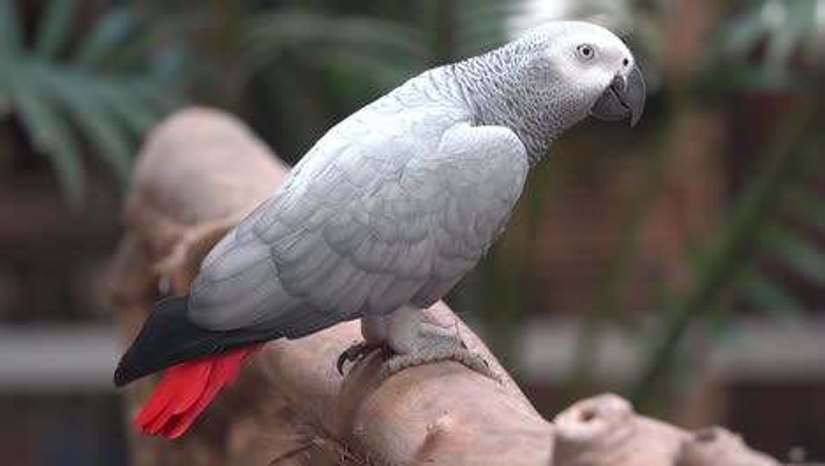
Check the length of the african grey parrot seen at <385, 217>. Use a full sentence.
The real-world length of the african grey parrot seen at <385, 217> comes to approximately 11.8 inches.

